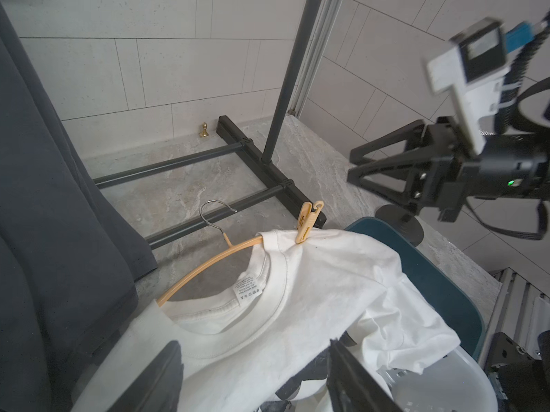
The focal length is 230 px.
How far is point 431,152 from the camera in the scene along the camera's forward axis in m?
0.245

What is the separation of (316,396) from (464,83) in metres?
0.323

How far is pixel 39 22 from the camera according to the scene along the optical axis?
313 mm

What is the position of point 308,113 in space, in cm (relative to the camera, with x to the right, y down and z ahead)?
(11.0, -30.0, 82.9)

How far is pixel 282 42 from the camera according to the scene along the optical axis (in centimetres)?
62.8

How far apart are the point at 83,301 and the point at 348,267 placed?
31.9cm

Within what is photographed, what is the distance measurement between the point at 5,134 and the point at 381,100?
735 mm

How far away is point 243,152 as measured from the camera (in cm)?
56.7

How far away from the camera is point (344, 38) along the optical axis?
2.205ft

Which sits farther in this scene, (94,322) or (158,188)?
(158,188)

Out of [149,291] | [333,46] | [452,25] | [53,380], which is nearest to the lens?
[53,380]

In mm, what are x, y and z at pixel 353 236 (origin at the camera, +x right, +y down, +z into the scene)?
(112, 42, 344)

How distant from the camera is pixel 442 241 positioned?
593 mm

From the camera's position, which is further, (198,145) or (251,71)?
(251,71)

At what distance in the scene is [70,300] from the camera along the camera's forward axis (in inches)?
9.12

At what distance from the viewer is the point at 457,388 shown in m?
0.289

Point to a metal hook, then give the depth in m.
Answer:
(207,221), 0.400 m

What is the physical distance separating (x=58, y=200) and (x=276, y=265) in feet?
0.800
